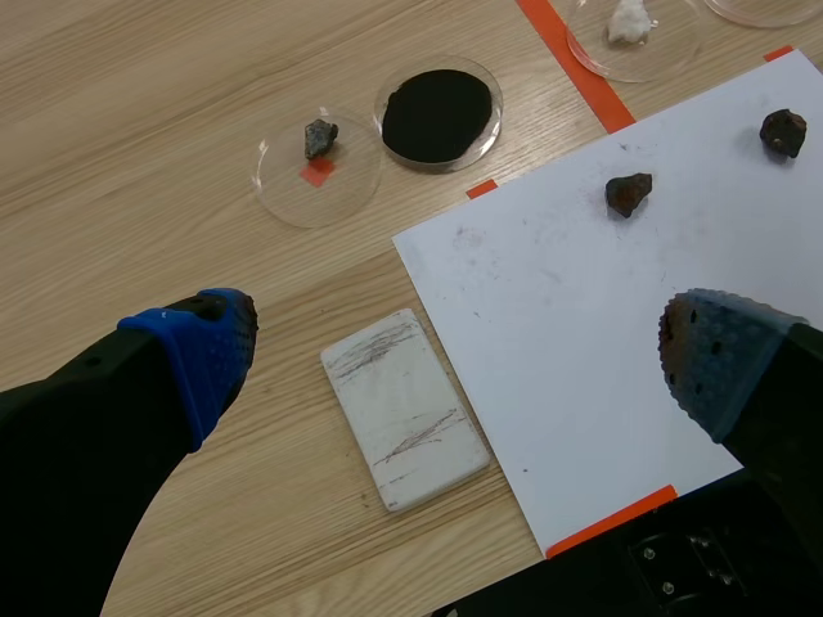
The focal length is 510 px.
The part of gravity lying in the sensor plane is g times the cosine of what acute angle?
About 70 deg.
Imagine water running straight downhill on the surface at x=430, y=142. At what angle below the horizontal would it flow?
About 1 deg.
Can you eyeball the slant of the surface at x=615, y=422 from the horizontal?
About 1 deg.
